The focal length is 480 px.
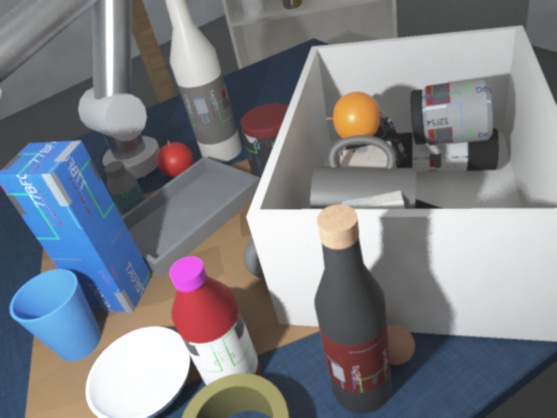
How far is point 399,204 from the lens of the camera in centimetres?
50.9

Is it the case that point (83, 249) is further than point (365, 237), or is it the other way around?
point (83, 249)

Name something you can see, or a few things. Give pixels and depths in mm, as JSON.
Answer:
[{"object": "ball", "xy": [399, 345], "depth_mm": 485}, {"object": "cup", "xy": [64, 323], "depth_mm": 542}]

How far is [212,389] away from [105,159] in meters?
0.556

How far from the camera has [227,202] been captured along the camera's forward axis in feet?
2.400

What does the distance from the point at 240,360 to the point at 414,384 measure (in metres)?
0.177

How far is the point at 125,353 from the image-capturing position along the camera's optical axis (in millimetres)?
559

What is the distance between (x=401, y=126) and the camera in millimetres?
806

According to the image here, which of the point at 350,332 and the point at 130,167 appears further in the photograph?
the point at 130,167

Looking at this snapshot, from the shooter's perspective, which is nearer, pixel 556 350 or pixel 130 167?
pixel 556 350

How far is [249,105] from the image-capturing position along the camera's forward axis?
102.4 centimetres

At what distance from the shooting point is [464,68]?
0.721 m

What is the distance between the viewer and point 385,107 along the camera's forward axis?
79.0 cm

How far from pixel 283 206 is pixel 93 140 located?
64.1cm

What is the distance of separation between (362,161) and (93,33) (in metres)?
0.503

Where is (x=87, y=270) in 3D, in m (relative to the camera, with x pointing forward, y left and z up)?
(0.589, 0.232, -0.075)

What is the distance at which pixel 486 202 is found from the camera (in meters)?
0.661

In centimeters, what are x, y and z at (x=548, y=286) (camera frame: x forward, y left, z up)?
(44.5, -24.8, -7.1)
